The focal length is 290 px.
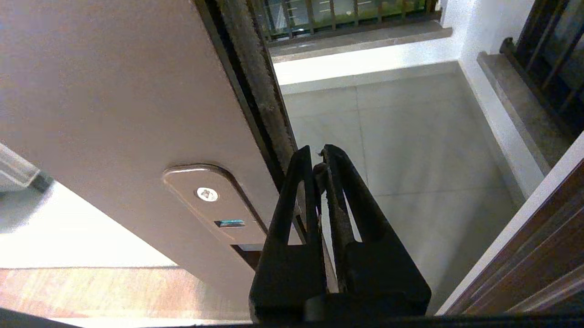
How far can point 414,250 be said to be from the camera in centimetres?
127.4

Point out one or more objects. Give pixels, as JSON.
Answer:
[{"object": "recessed handle plate", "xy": [214, 205]}]
